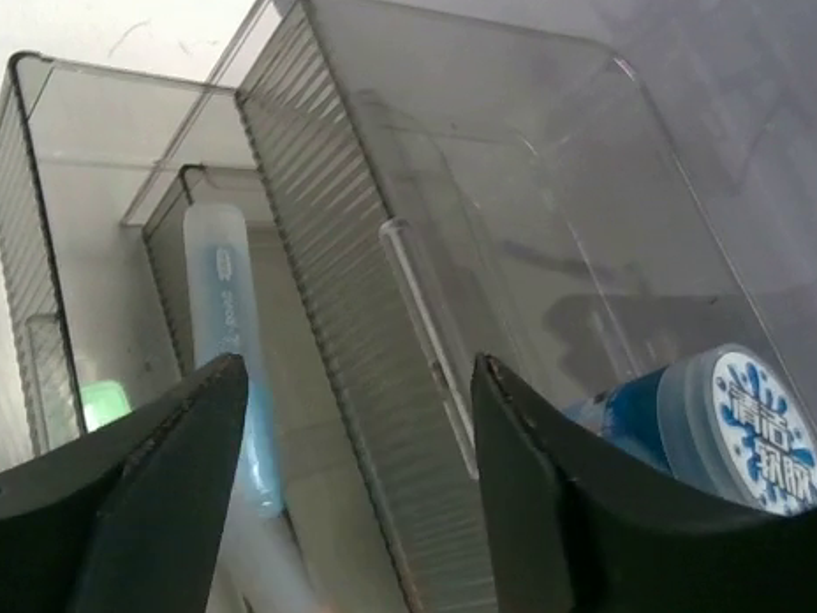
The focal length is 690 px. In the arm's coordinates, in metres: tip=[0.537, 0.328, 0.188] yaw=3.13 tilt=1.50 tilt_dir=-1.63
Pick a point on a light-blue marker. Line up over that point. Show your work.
Light-blue marker: pixel (231, 339)
Spot straight below the gripper: (114, 538)
Error right in the image ~ 0.006 m
Error up in the image ~ 0.055 m
Image right, in the arm's axes = (cos(yaw), sin(yaw)) = (cos(3.13), sin(3.13)) = (-1.000, 0.012)
Image up, in the arm's axes = (-sin(yaw), cos(yaw)) = (-0.012, -1.000)
Move = error right * image right + error up * image up = 0.006 * (-1.000, 0.012) + 0.055 * (-0.012, -1.000) = (-0.007, -0.055) m
Goal = tip + move = (0.537, 0.328) + (-0.007, -0.055) = (0.530, 0.273) m
Distance to move = sqrt((-0.007)**2 + (-0.055)**2) = 0.055 m
Lined up before the move (within 0.02 m)? 0.055 >= 0.02, so no
